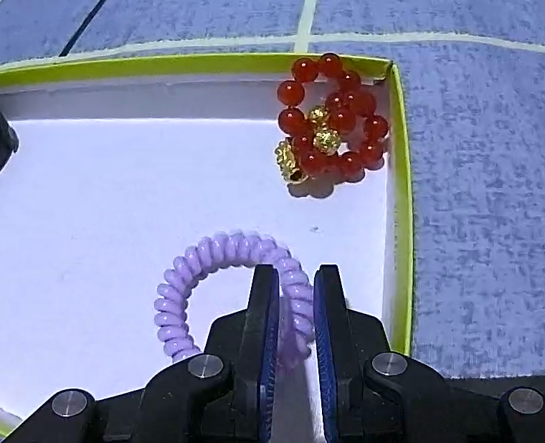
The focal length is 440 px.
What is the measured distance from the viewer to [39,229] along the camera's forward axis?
17.4 centimetres

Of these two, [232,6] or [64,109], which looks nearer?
[64,109]

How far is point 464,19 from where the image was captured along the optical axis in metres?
0.208

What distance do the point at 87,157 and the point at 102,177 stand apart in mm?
17

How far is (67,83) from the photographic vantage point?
0.193 meters

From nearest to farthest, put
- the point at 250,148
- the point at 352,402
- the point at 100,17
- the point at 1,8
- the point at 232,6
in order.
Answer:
the point at 352,402 → the point at 250,148 → the point at 232,6 → the point at 100,17 → the point at 1,8

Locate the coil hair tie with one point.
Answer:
[217,262]

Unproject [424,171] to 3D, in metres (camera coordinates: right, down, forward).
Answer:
(0.058, -0.018, 0.161)

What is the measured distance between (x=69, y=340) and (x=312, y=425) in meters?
0.090

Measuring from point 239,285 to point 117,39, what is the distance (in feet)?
0.609

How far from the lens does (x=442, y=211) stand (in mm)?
151

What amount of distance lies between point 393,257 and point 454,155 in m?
0.056

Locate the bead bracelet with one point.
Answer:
(339, 129)

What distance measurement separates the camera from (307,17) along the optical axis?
22.5cm

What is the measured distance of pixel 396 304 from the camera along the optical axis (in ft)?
0.375

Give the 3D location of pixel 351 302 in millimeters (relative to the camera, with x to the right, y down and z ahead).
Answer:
(25, 27, 141)

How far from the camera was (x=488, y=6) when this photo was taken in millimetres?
212

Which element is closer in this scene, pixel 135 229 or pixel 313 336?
pixel 313 336

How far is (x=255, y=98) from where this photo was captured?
0.589ft
